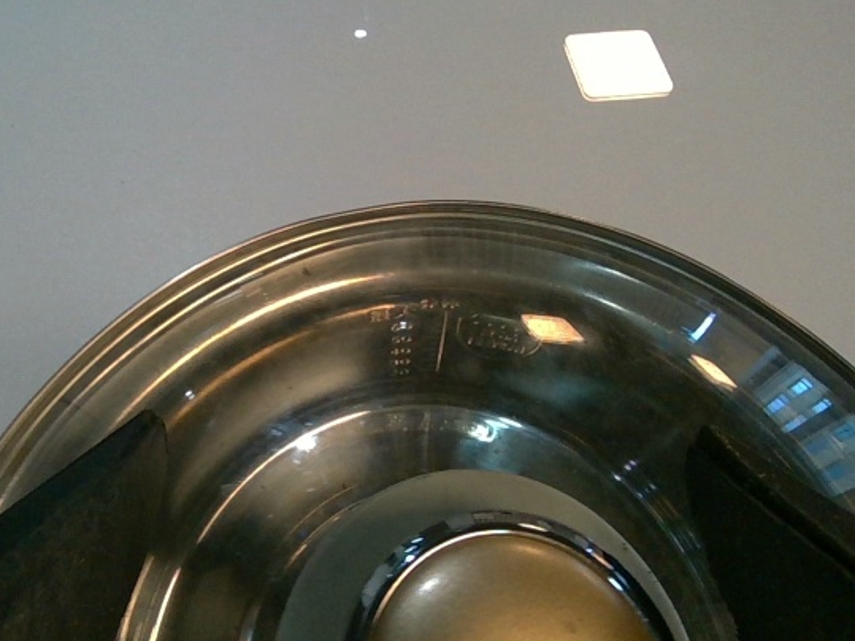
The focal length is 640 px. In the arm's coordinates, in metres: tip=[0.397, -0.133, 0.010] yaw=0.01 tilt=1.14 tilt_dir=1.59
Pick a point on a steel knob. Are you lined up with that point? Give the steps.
Steel knob: at (511, 614)
Going straight down, the gripper lands at: (410, 502)
Error right in the picture ≈ 0.009 m
Error up in the picture ≈ -0.027 m
Picture right, in the arm's axes = (cos(yaw), sin(yaw)) = (cos(0.01), sin(0.01)) = (1.000, 0.010)
Picture up, in the arm's axes = (-sin(yaw), cos(yaw)) = (-0.010, 1.000)
Move = error right · picture right + error up · picture up = 0.009 · (1.000, 0.010) + (-0.027) · (-0.010, 1.000) = (0.009, -0.027) m
Goal = tip + move = (0.397, -0.133) + (0.009, -0.027) = (0.406, -0.160) m
Length of the move = √(0.009² + (-0.027)²) = 0.028 m
Lined up (within 0.02 m)? 0.028 ≥ 0.02, so no
